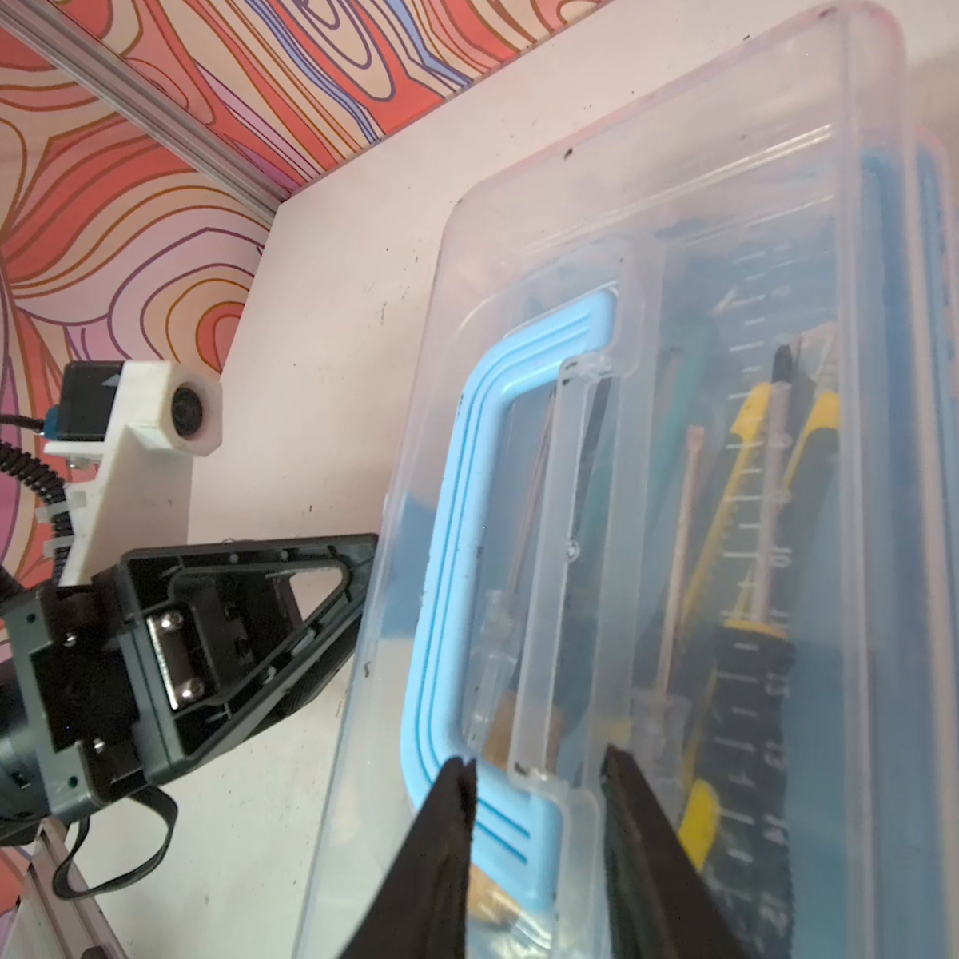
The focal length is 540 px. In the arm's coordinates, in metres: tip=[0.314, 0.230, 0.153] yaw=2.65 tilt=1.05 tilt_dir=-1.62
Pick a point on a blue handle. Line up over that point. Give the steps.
Blue handle: at (539, 354)
Where the gripper would land: (749, 758)
Error right in the picture: about -0.003 m
Error up in the picture: about 0.095 m
Picture right, in the arm's axes = (cos(yaw), sin(yaw)) = (cos(2.65), sin(2.65)) = (-0.882, 0.472)
Picture up, in the arm's axes = (-sin(yaw), cos(yaw)) = (-0.472, -0.882)
Move = error right * picture right + error up * picture up = -0.003 * (-0.882, 0.472) + 0.095 * (-0.472, -0.882) = (-0.042, -0.085) m
Target = tip + move = (0.314, 0.230) + (-0.042, -0.085) = (0.272, 0.145) m
Distance to move = sqrt((-0.042)^2 + (-0.085)^2) = 0.095 m
Lined up already (within 0.02 m)? 0.095 >= 0.02, so no
